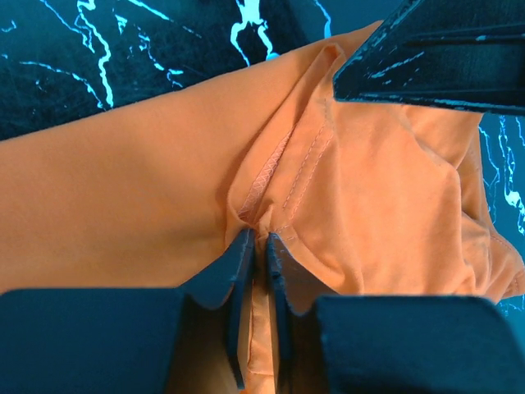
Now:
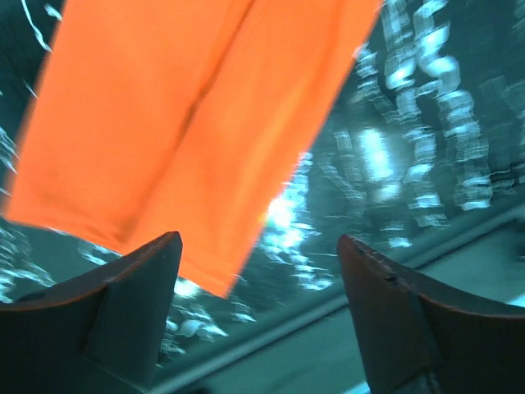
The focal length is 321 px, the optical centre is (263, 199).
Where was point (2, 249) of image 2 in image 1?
out of view
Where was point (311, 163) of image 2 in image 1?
out of view
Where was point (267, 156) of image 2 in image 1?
out of view
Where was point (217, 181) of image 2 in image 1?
out of view
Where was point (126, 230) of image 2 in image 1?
out of view
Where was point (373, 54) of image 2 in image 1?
out of view
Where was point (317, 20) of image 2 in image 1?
out of view
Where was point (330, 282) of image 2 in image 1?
out of view
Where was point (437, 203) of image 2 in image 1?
out of view
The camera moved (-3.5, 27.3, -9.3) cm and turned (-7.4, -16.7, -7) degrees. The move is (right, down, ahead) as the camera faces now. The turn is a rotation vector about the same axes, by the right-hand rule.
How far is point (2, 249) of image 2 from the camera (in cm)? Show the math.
In image 1: out of view, so can't triangulate
Estimated depth ~ 27.2 cm
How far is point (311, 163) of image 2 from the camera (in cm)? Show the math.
In image 1: out of view, so can't triangulate
Estimated depth ~ 31.3 cm
